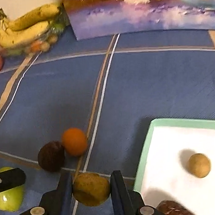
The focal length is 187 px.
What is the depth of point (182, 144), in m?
0.197
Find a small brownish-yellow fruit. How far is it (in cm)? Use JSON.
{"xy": [90, 189], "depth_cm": 10.5}
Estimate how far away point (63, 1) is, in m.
0.331
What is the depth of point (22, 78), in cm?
39.0
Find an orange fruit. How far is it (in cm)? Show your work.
Position in the image: (75, 141)
Opposite edges: (74, 127), (74, 156)
Size in the image = 156 − 127 = 29 px
True size ≈ 3.5 cm
Distance = focal length × true size ÷ size in the image = 187 × 3.5 ÷ 29 = 22.6 cm
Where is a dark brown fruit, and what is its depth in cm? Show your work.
Position in the image: (51, 156)
Opposite edges: (37, 157), (65, 157)
Size in the image = 65 − 37 = 28 px
True size ≈ 3.5 cm
Distance = focal length × true size ÷ size in the image = 187 × 3.5 ÷ 28 = 23.4 cm
